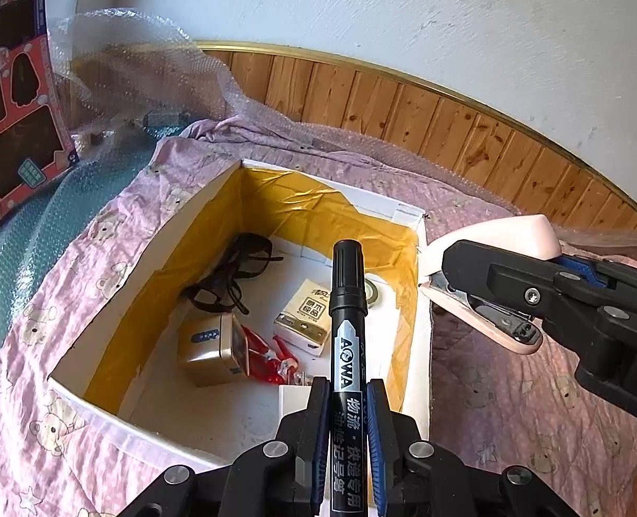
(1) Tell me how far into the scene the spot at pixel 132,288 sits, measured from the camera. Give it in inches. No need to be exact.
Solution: about 8 inches
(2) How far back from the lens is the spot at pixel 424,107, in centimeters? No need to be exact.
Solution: about 61 centimeters
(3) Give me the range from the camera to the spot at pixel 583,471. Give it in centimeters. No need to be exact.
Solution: about 23 centimeters
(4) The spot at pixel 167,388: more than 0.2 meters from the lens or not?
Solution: yes
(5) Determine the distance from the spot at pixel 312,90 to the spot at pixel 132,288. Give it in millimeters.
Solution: about 580 millimeters
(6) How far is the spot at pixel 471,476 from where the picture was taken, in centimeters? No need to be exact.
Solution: about 6 centimeters
